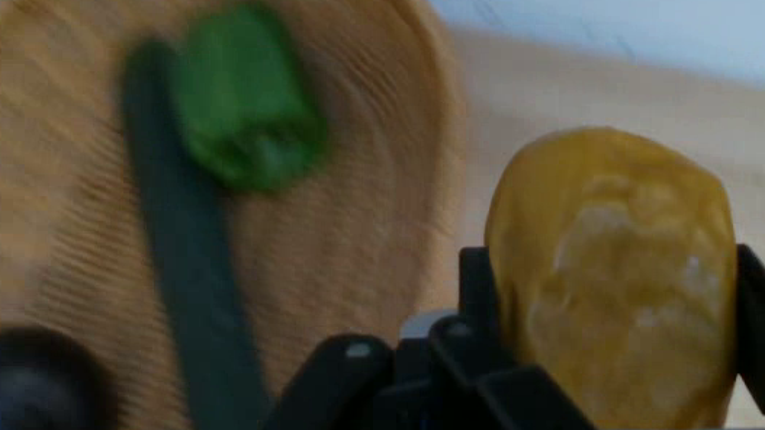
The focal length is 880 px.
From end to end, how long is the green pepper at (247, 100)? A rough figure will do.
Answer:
approximately 9 cm
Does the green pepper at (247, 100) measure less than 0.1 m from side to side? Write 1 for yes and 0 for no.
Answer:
1
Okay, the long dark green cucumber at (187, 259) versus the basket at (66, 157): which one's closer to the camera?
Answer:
the long dark green cucumber
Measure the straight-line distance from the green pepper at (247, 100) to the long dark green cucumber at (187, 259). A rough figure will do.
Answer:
approximately 8 cm
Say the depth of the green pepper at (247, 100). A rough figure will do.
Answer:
approximately 40 cm
